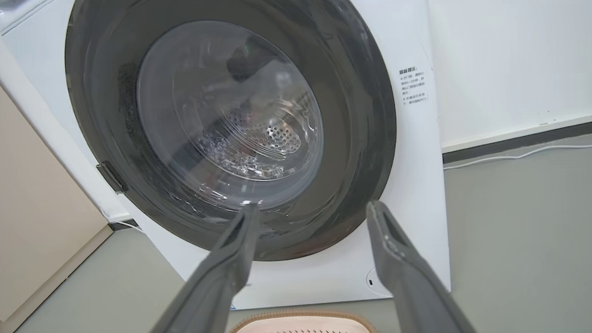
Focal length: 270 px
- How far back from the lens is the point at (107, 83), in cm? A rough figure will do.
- Its depth is about 38 cm.
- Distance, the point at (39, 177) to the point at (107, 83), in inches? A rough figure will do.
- They're about 34 in apart.
